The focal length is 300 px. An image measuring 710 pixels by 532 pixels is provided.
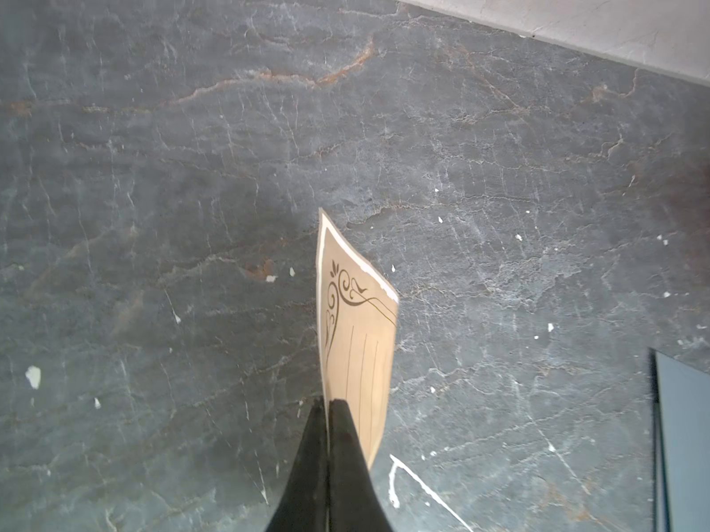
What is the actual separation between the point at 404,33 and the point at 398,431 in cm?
31.4

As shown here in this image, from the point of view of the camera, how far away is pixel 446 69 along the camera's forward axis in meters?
0.283

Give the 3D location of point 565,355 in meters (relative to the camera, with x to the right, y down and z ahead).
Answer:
(0.156, 0.063, 0.241)

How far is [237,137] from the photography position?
202 millimetres

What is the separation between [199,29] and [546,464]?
1.260ft

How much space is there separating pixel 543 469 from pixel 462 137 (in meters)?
0.239

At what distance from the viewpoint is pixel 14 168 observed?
0.154 meters

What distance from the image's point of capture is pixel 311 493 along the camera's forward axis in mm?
63

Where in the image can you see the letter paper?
(358, 350)

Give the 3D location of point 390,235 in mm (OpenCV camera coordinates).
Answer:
(24, -21, 221)

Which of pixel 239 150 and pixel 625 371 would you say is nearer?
pixel 239 150

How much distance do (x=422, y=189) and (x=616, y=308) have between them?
18.9 cm

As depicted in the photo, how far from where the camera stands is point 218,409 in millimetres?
159

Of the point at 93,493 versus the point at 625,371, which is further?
the point at 625,371

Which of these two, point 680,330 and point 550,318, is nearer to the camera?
point 550,318

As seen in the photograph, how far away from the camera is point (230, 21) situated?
8.81 inches

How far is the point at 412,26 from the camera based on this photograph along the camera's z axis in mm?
285

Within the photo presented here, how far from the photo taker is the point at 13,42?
0.169m
